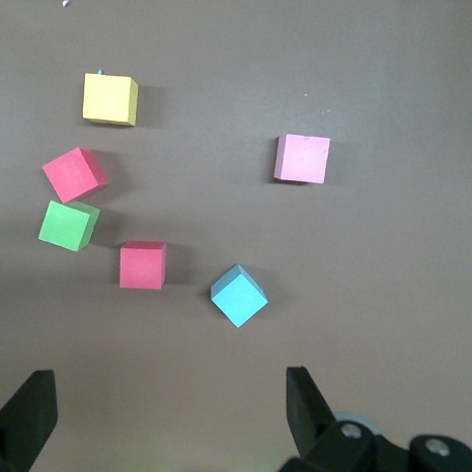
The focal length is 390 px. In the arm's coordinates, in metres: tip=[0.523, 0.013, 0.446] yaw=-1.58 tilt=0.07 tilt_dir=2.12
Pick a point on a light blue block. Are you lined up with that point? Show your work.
Light blue block: at (237, 294)
Where the gripper would land: (205, 224)
Offset right in the image ≈ 0.048 m
Offset up in the image ≈ -0.093 m
Image right, in the arm's axes = (cos(yaw), sin(yaw)) = (cos(-1.58), sin(-1.58)) = (-0.009, -1.000)
Image up, in the arm's axes = (-sin(yaw), cos(yaw)) = (1.000, -0.009)
Move = offset right × image right + offset up × image up = 0.048 × (-0.009, -1.000) + (-0.093) × (1.000, -0.009) = (-0.093, -0.047) m
Goal = tip + move = (0.523, 0.013) + (-0.093, -0.047) = (0.430, -0.034) m
Distance to move = √((-0.093)² + (-0.047)²) = 0.104 m
Lined up (within 0.02 m)? 0.104 ≥ 0.02, so no
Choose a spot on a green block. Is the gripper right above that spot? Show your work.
Green block: at (68, 224)
Where the gripper would land: (205, 224)
Offset right in the image ≈ -0.192 m
Offset up in the image ≈ 0.009 m
Image right, in the arm's axes = (cos(yaw), sin(yaw)) = (cos(-1.58), sin(-1.58)) = (-0.009, -1.000)
Image up, in the arm's axes = (-sin(yaw), cos(yaw)) = (1.000, -0.009)
Move = offset right × image right + offset up × image up = -0.192 × (-0.009, -1.000) + 0.009 × (1.000, -0.009) = (0.011, 0.192) m
Goal = tip + move = (0.523, 0.013) + (0.011, 0.192) = (0.534, 0.205) m
Distance to move = √(0.011² + 0.192²) = 0.192 m
Lined up (within 0.02 m)? 0.192 ≥ 0.02, so no
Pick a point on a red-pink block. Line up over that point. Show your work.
Red-pink block: at (75, 173)
Where the gripper would land: (205, 224)
Offset right in the image ≈ -0.178 m
Offset up in the image ≈ 0.080 m
Image right, in the arm's axes = (cos(yaw), sin(yaw)) = (cos(-1.58), sin(-1.58)) = (-0.009, -1.000)
Image up, in the arm's axes = (-sin(yaw), cos(yaw)) = (1.000, -0.009)
Move = offset right × image right + offset up × image up = -0.178 × (-0.009, -1.000) + 0.080 × (1.000, -0.009) = (0.082, 0.177) m
Goal = tip + move = (0.523, 0.013) + (0.082, 0.177) = (0.605, 0.190) m
Distance to move = √(0.082² + 0.177²) = 0.195 m
Lined up already (within 0.02 m)? 0.195 ≥ 0.02, so no
